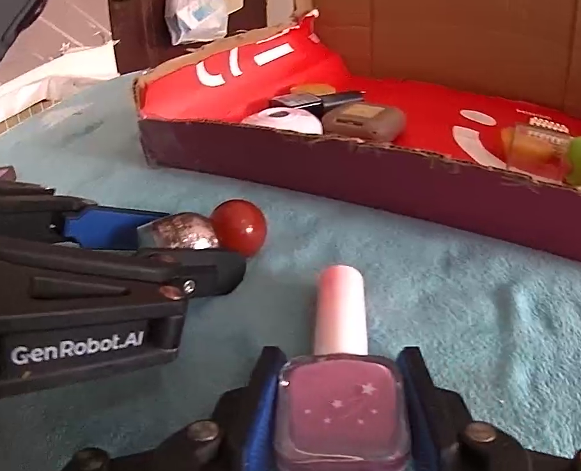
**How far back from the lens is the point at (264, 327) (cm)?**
It's 14.1 cm away.

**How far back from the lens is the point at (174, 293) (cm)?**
It's 9.6 cm away.

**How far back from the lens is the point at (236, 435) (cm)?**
It's 7.8 cm away.

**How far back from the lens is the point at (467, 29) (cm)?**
It's 32.4 cm away.

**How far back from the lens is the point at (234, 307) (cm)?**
It's 14.9 cm away.

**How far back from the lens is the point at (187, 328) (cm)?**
It's 14.2 cm away.

